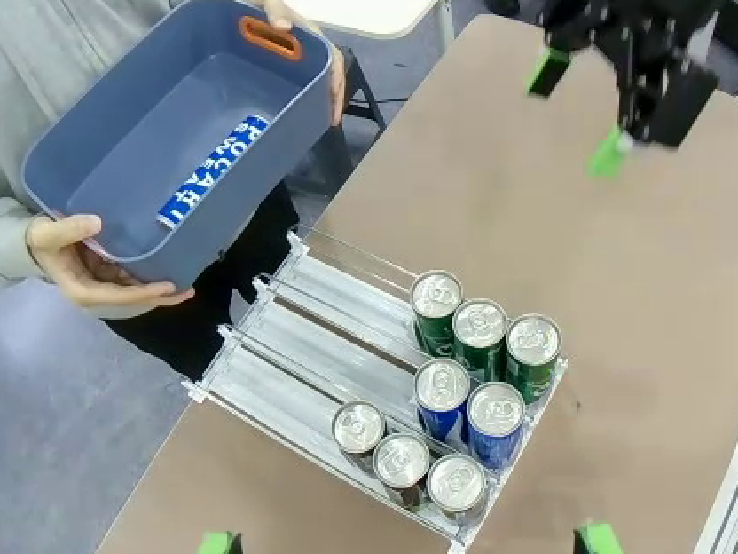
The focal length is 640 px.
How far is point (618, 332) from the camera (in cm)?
72.5
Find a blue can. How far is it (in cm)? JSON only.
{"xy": [497, 409], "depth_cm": 56.0}
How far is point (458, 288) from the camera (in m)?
0.61
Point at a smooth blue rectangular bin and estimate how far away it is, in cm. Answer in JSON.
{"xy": [213, 64], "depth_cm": 65.2}
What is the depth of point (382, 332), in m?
0.75
